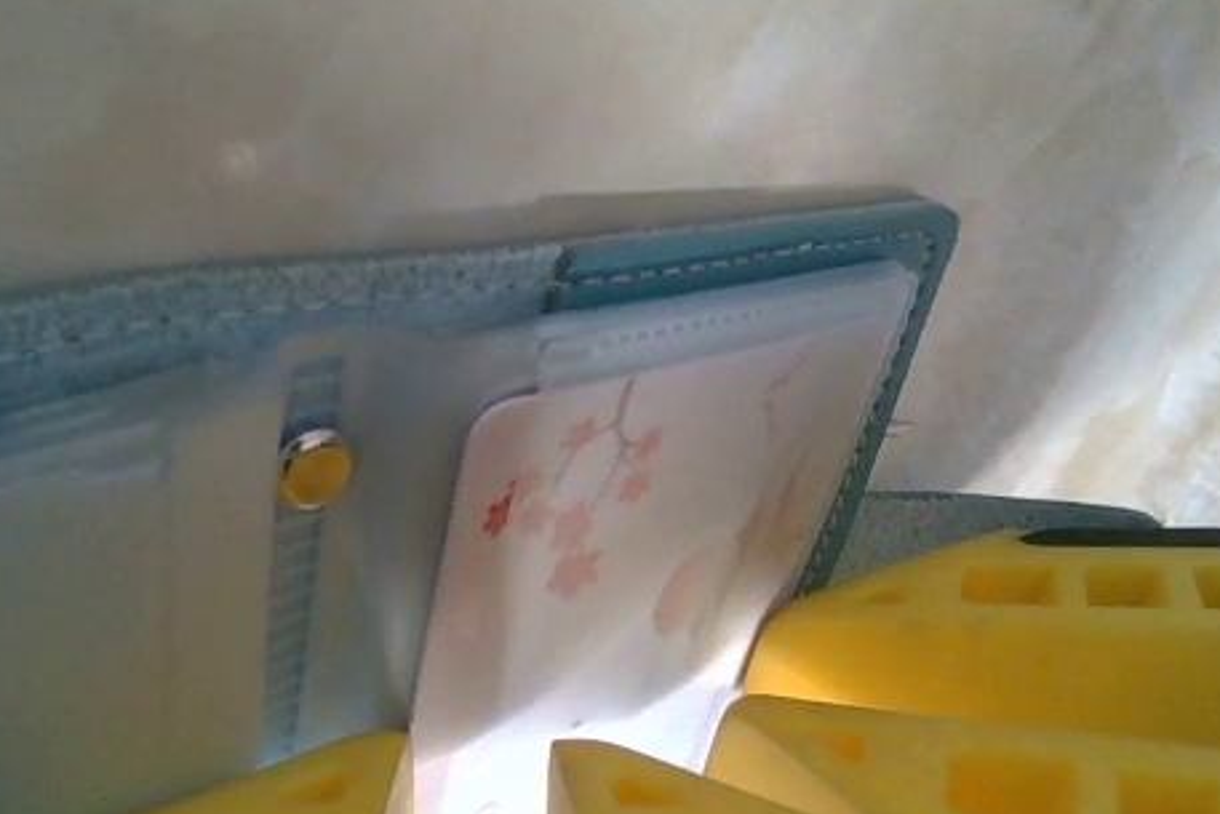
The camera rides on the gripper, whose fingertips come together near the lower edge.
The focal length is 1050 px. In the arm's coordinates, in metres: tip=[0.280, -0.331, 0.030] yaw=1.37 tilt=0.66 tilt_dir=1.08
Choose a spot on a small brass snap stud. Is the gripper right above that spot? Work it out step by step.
Small brass snap stud: at (319, 465)
Going straight down, the gripper lands at: (449, 748)
Gap right in the picture ≈ -0.008 m
Gap up in the picture ≈ 0.035 m
Picture right, in the arm's axes = (cos(yaw), sin(yaw)) = (cos(1.37), sin(1.37)) = (0.199, 0.980)
Picture up, in the arm's axes = (-sin(yaw), cos(yaw)) = (-0.980, 0.199)
Move = gap right × picture right + gap up × picture up = -0.008 × (0.199, 0.980) + 0.035 × (-0.980, 0.199) = (-0.036, -0.001) m
New position = tip + move = (0.280, -0.331) + (-0.036, -0.001) = (0.244, -0.332) m
Length of the move = √((-0.036)² + (-0.001)²) = 0.036 m
Lined up (within 0.02 m)? 0.036 ≥ 0.02, so no
